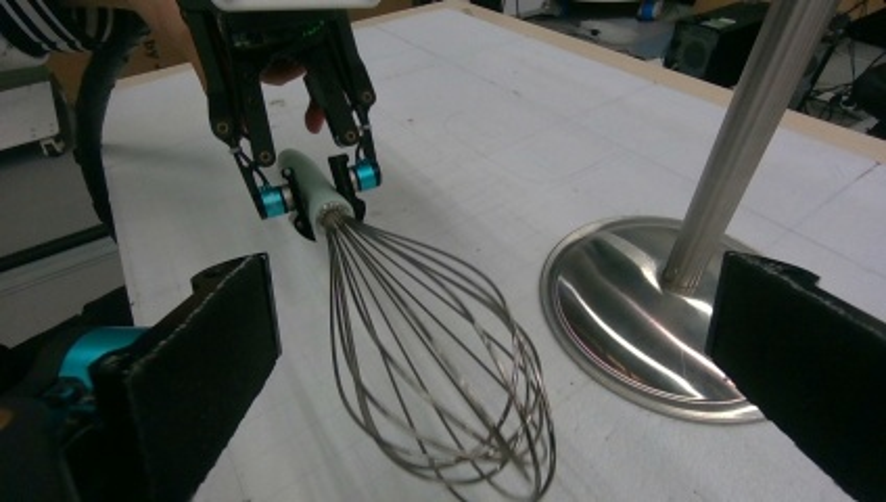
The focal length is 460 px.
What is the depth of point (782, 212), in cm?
30.7
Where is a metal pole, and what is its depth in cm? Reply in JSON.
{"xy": [795, 21], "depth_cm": 15.5}
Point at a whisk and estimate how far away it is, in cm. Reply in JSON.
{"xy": [441, 423], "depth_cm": 20.9}
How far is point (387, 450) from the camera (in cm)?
20.1
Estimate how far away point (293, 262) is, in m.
0.296
